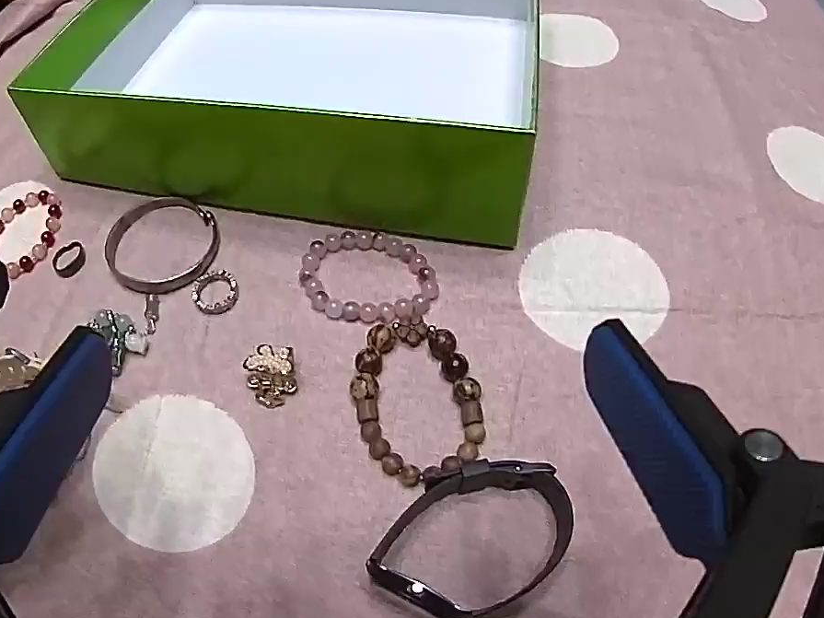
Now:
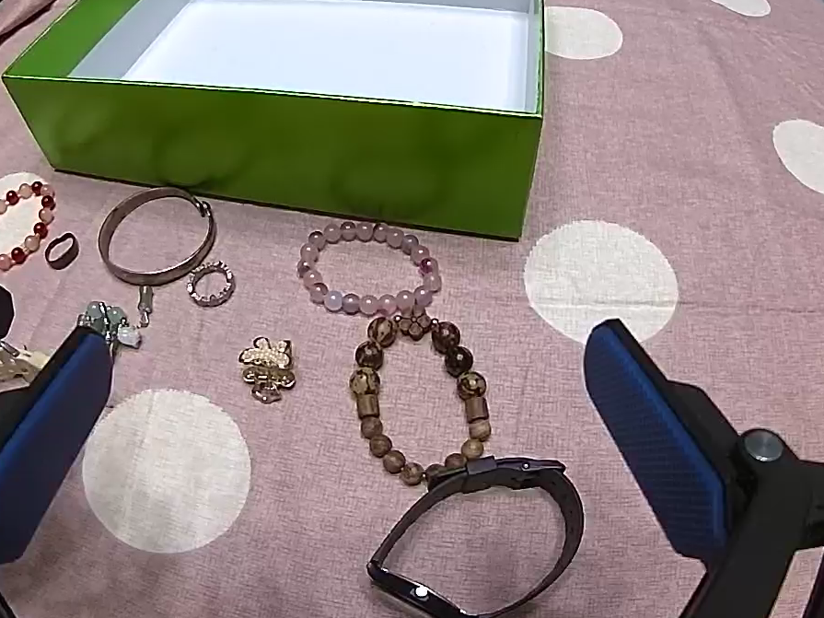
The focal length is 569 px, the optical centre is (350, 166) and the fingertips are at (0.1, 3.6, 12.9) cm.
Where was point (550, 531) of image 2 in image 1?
[542, 531]
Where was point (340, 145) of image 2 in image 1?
[338, 157]
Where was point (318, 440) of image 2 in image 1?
[319, 443]
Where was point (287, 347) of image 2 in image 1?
[289, 354]
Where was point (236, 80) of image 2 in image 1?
[236, 95]
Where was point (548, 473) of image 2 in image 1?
[539, 476]
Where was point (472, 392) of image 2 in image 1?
[468, 397]
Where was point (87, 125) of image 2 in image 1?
[91, 136]
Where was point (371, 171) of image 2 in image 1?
[369, 183]
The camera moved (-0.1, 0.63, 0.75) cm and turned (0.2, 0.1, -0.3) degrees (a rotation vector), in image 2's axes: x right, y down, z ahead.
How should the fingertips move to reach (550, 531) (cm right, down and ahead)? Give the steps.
Same point in image 1: (542, 531)
Lens distortion: too large to triangulate
Depth by eye ≈ 16.0 cm
Right of the camera ≈ 7.0 cm
Down from the camera ≈ 12.8 cm
Offset = (right, down, depth) − fingertips = (7.0, 12.8, 16.0) − (0.1, 3.6, 12.9) = (6.9, 9.2, 3.1) cm
Between the fingers? no
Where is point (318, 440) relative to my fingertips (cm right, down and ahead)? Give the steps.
Same point in image 1: (319, 443)
Lens distortion: too large to triangulate
Depth by eye ≈ 19.6 cm
Right of the camera ≈ -1.2 cm
Down from the camera ≈ 10.3 cm
Offset = (right, down, depth) − fingertips = (-1.2, 10.3, 19.6) − (0.1, 3.6, 12.9) = (-1.3, 6.7, 6.7) cm
Between the fingers? no
